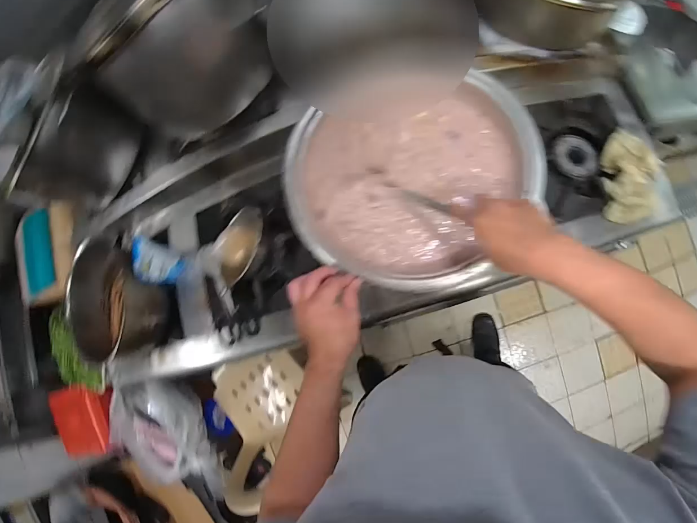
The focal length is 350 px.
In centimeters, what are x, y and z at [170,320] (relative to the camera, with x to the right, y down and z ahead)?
(-48.1, 14.6, 82.6)

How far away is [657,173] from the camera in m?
0.58

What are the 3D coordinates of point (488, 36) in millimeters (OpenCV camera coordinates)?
(292, -533, 636)

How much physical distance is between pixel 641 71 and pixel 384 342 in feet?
4.91

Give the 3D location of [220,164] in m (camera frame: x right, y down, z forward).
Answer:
(-0.346, -0.251, 0.850)

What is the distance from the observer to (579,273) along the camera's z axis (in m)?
0.30

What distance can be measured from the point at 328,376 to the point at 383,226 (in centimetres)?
26.7

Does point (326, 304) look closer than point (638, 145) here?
Yes

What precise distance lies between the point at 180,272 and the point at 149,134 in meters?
0.39

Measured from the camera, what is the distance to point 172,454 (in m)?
1.14

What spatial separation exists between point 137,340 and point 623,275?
0.98m

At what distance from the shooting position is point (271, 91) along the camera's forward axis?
71.6 cm

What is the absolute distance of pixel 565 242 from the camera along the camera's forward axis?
31.8 cm

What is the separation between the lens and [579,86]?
0.68 m

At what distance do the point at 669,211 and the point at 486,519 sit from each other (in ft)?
2.95

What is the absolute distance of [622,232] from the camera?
2.035 ft

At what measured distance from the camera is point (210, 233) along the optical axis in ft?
2.82

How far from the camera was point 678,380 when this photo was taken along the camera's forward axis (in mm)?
229

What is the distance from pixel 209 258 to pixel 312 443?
46.4cm
